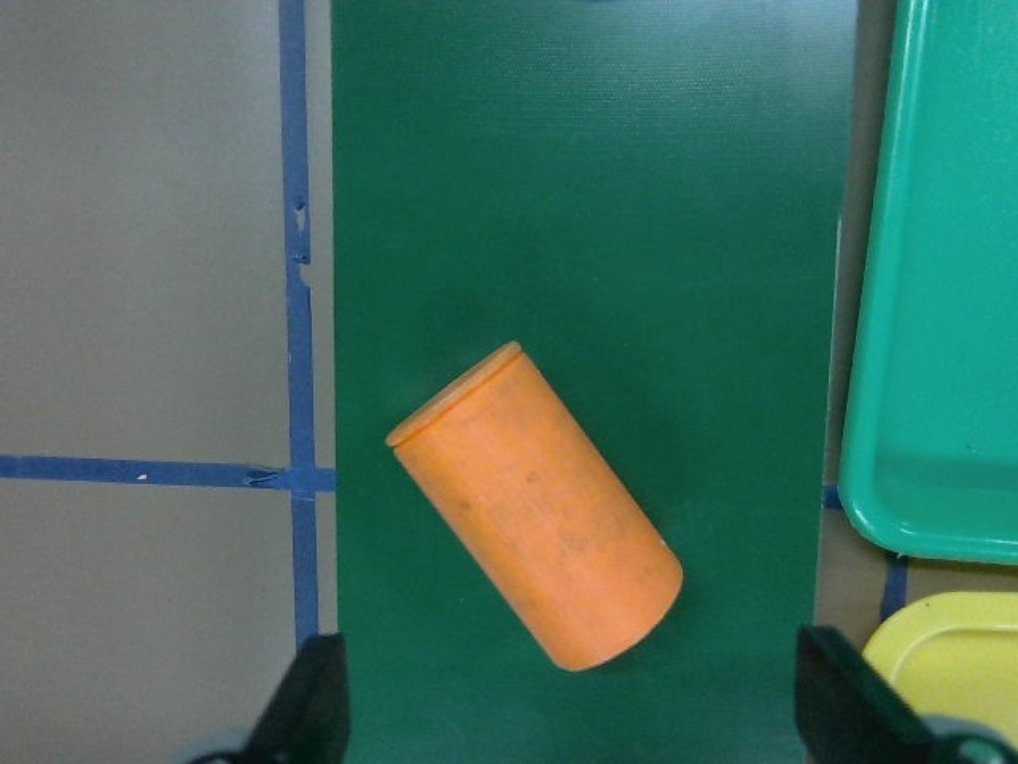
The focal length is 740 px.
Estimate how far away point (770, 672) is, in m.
0.228
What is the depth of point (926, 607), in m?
0.263
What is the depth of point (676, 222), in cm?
21.4
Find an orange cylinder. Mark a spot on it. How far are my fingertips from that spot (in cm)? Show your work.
Where the fingertips would meet: pixel (566, 648), depth: about 16.0 cm
Orange cylinder: pixel (541, 510), depth: about 18.8 cm
Ahead = object depth - fingertip depth = 18.8 - 16.0 = 2.8 cm
Right of the fingertips: about -0.4 cm
Down from the fingertips: about -2.5 cm
Total distance = sqrt(ahead^2 + right^2 + down^2) = sqrt(2.8^2 + (-0.4)^2 + (-2.5)^2) = 3.8 cm
